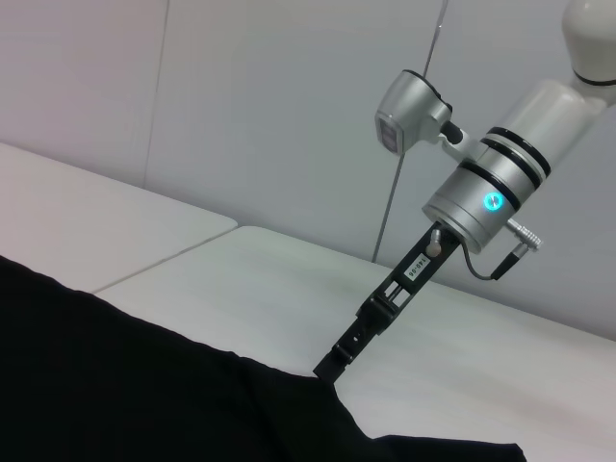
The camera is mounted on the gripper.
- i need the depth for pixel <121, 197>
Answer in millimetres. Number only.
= 861
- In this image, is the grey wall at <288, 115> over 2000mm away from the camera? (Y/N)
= N
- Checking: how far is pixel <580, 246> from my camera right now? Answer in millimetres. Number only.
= 761
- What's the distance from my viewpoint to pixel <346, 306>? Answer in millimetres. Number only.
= 665
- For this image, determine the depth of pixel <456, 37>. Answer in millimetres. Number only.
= 754
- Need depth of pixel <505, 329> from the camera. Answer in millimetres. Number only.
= 706
